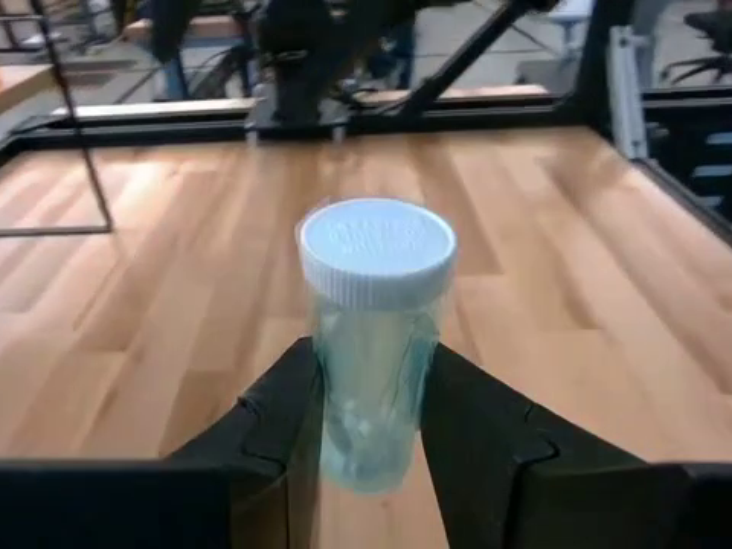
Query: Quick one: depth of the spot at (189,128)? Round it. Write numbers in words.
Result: Twenty-four inches.
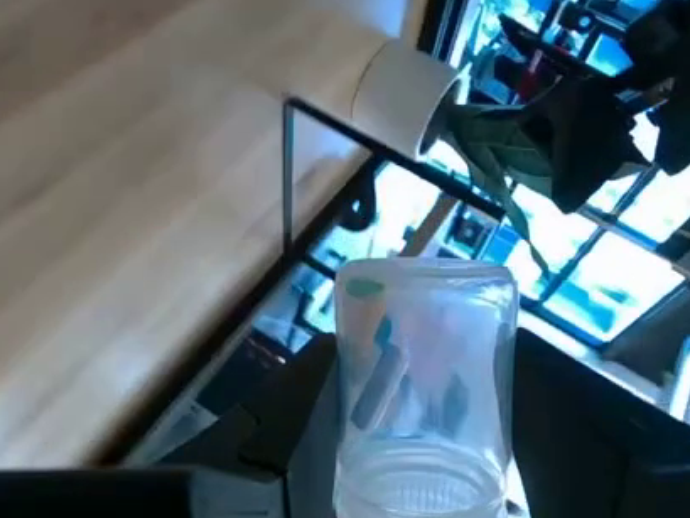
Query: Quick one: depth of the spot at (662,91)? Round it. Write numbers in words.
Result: Ten inches.
